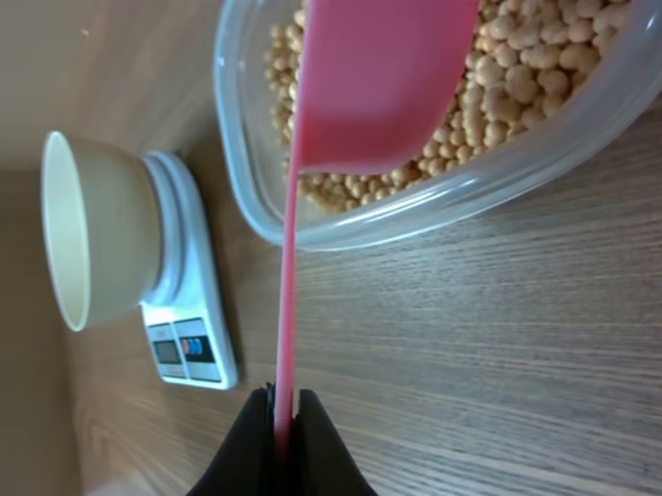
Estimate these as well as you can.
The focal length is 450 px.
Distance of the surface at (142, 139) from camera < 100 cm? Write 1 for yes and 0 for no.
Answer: 1
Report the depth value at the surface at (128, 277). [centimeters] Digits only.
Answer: 32.8
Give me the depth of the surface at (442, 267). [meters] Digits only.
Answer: 0.208
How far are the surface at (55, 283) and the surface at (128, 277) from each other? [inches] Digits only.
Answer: 5.3
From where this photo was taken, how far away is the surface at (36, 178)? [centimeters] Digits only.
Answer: 102.5
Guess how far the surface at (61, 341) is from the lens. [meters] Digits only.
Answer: 1.004
